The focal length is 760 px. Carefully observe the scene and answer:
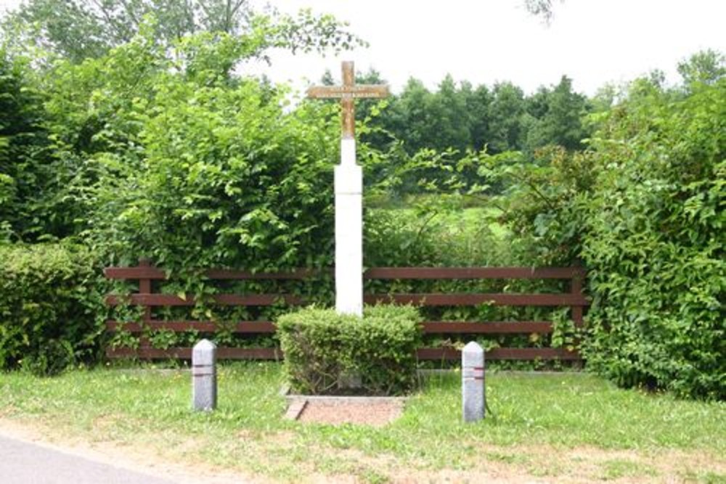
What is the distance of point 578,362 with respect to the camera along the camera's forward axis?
30.7 feet

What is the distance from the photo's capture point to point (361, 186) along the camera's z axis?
28.1ft

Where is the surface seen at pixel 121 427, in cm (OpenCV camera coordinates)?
(-212, 164, 671)

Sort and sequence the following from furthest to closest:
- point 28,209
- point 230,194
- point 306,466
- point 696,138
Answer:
1. point 28,209
2. point 230,194
3. point 696,138
4. point 306,466

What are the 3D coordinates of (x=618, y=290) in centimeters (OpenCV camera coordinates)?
(278, 53, 832)

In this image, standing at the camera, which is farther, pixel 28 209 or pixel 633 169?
pixel 28 209

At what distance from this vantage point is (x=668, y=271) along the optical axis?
7.74 meters

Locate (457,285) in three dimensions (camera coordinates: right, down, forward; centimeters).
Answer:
(121, 56, 979)

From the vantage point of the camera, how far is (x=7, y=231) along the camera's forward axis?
1053 centimetres

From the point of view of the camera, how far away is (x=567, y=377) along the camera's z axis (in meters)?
9.01

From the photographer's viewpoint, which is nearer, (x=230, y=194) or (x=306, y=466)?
(x=306, y=466)

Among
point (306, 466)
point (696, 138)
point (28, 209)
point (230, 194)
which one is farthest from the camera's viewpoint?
point (28, 209)

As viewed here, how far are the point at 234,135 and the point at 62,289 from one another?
287 centimetres

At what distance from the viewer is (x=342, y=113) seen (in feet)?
28.5

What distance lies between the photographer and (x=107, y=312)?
978 cm

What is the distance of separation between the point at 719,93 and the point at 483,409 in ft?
12.8

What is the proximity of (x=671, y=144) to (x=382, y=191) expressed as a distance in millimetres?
3658

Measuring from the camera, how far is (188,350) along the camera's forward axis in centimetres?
967

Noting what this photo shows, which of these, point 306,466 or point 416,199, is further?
point 416,199

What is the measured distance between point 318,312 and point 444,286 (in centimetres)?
217

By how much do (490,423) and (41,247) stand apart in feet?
21.1

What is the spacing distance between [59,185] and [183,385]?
15.0ft

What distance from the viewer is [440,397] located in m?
7.81
